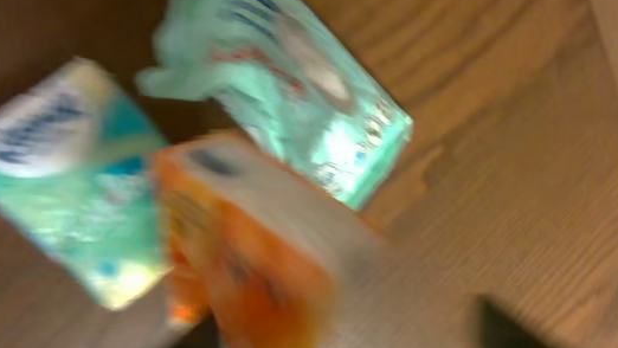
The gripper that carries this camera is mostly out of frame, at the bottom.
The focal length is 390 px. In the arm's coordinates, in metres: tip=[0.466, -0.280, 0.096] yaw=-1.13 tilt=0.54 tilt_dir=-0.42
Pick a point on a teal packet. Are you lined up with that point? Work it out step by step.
Teal packet: pixel (248, 52)
Spot straight below the gripper: (255, 249)
Error right in the picture ~ -0.009 m
Error up in the picture ~ 0.082 m
Picture right, in the arm's axes = (cos(yaw), sin(yaw)) = (cos(-1.13), sin(-1.13)) = (0.427, -0.904)
Picture up, in the arm's axes = (-sin(yaw), cos(yaw)) = (0.904, 0.427)
Move = error right * picture right + error up * picture up = -0.009 * (0.427, -0.904) + 0.082 * (0.904, 0.427) = (0.070, 0.043) m
Target = tip + move = (0.466, -0.280) + (0.070, 0.043) = (0.536, -0.237) m
Distance to move = sqrt(0.070**2 + 0.043**2) = 0.082 m
Lined up (within 0.02 m)? 0.082 >= 0.02, so no
